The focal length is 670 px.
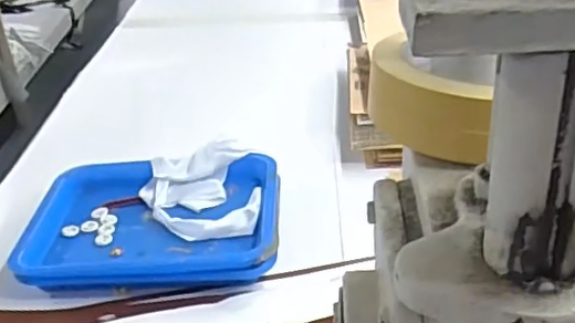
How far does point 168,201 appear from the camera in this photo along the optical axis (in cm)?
81.0

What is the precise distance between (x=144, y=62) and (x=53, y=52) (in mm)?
1478

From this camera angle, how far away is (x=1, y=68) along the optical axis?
231.1 cm

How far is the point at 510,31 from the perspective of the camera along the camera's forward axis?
0.564ft

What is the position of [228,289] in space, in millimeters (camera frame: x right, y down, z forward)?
(-62, 134, 702)

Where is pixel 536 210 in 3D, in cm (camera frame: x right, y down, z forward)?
(7.6, 1.5, 20.1)

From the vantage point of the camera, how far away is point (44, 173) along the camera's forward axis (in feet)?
3.086

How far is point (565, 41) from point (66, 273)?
0.634 m

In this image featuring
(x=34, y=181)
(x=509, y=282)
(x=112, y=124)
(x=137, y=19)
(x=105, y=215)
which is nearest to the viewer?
(x=509, y=282)

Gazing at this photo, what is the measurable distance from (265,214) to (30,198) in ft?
1.112

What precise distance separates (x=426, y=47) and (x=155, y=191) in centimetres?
67.5

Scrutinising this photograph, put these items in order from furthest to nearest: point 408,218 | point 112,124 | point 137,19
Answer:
point 137,19 > point 112,124 > point 408,218

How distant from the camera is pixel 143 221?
31.20 inches

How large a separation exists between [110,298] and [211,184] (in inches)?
7.57

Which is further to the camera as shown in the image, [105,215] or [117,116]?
[117,116]

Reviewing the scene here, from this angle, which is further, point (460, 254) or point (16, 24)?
point (16, 24)

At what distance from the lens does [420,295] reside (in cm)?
22.2

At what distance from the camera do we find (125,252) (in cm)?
74.2

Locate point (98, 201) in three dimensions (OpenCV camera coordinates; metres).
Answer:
(-0.236, 0.051, 0.843)

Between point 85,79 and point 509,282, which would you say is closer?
point 509,282

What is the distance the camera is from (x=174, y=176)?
2.723ft

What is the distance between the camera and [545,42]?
6.78 inches

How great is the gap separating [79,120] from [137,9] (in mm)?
442
